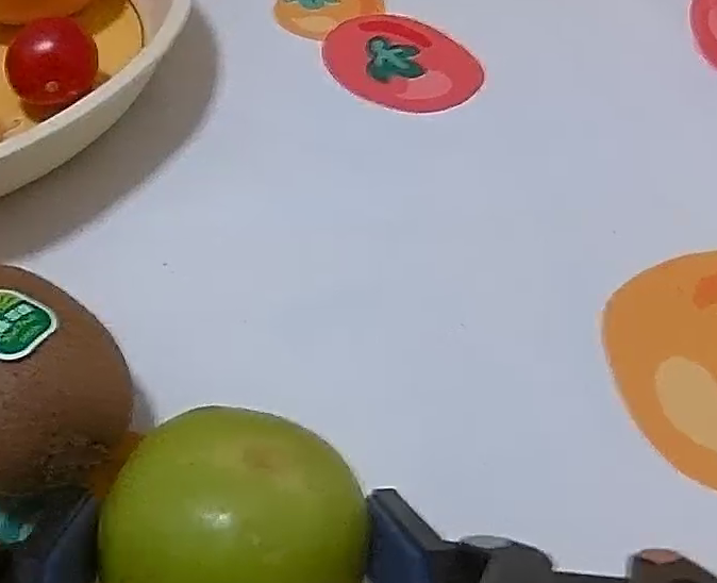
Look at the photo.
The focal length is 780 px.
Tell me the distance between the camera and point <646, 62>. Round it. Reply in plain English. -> Along the camera's viewing axis, point <646, 62> is 31 cm out.
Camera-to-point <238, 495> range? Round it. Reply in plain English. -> Measured from the camera, point <238, 495> is 12 cm away.
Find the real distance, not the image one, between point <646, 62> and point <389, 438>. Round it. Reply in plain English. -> The direct distance between point <646, 62> and point <389, 438> works out to 21 cm.
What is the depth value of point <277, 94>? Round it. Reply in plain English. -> The depth at point <277, 94> is 27 cm.
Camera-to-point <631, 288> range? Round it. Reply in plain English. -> The estimated depth of point <631, 288> from the camera is 23 cm.
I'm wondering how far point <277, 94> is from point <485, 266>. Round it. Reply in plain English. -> The direct distance between point <485, 266> and point <277, 94> works out to 10 cm.
